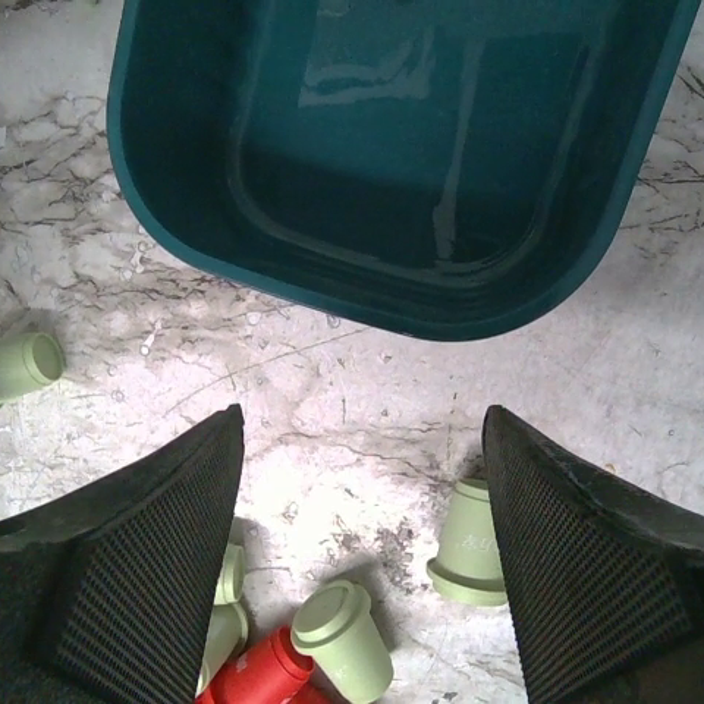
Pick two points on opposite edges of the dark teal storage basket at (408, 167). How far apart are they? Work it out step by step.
Actual size ≈ 16.0 cm
Edges: (116, 170), (637, 170)
Apparent size = 637 - 116 = 521 px
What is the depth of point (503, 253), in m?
0.23
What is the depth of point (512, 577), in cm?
11.8
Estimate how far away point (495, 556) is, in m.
0.22
